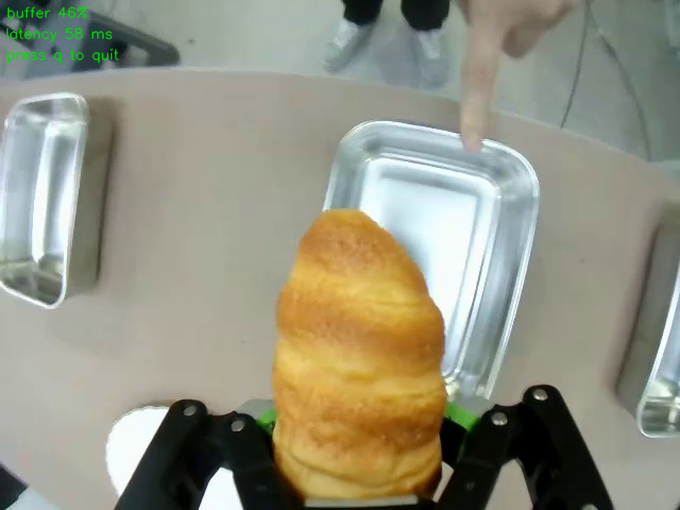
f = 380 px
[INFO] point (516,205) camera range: 0.231 m
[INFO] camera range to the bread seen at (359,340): 0.094 m
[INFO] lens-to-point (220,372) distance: 0.311 m
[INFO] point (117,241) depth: 0.311 m
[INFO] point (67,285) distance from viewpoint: 0.265 m
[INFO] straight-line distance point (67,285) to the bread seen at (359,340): 0.291 m
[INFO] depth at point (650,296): 0.239 m
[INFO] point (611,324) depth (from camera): 0.262 m
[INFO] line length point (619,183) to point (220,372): 0.373 m
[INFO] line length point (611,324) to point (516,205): 0.145 m
